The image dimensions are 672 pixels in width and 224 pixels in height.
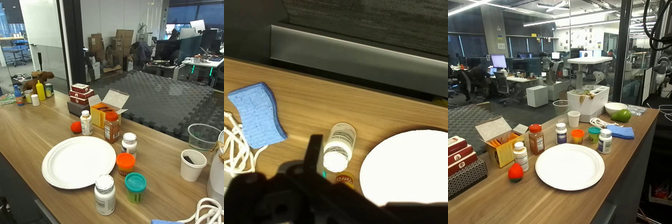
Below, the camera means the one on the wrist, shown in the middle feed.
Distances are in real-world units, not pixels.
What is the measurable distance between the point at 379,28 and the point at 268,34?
1.918 ft

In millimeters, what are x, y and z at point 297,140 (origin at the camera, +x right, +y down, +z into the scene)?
(-73, 55, 508)

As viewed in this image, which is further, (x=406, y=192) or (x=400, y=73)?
(x=400, y=73)

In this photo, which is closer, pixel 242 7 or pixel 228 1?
pixel 228 1

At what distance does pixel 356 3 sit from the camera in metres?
1.391

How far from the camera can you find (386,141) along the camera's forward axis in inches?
17.40

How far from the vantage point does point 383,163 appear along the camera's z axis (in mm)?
487

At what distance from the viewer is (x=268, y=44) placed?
133.0 cm

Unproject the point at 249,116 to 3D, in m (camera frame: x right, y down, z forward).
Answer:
(-0.153, 0.008, 0.472)

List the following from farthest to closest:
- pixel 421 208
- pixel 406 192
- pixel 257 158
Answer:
pixel 257 158
pixel 406 192
pixel 421 208

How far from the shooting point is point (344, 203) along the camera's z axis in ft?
0.289

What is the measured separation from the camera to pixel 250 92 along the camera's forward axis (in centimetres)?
45.0

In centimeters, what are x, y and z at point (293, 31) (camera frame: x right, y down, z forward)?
(-21.4, -40.4, 132.2)

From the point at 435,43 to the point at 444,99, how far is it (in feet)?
1.044

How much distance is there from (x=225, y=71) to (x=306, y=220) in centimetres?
41.2

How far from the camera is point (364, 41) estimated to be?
1324 millimetres

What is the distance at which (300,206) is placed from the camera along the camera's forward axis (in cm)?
11.6

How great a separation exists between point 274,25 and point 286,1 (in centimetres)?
22.6

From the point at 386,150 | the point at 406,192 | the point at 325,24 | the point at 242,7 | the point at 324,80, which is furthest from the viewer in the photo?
the point at 325,24

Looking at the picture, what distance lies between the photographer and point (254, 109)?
0.466 m

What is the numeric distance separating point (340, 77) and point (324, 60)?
12.3 cm

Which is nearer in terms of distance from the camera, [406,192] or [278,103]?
[278,103]

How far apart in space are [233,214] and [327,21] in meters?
1.478
